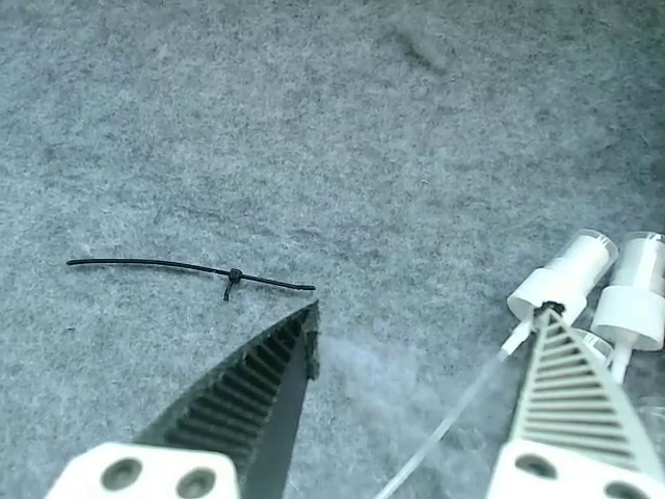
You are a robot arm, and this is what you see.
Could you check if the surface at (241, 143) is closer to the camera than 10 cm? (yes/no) No
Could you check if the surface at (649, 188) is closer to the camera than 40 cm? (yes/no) Yes
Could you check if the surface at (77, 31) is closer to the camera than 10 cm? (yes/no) No
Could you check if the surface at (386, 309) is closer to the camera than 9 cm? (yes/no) No
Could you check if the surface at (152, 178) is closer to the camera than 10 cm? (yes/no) No
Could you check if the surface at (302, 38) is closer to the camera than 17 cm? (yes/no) No
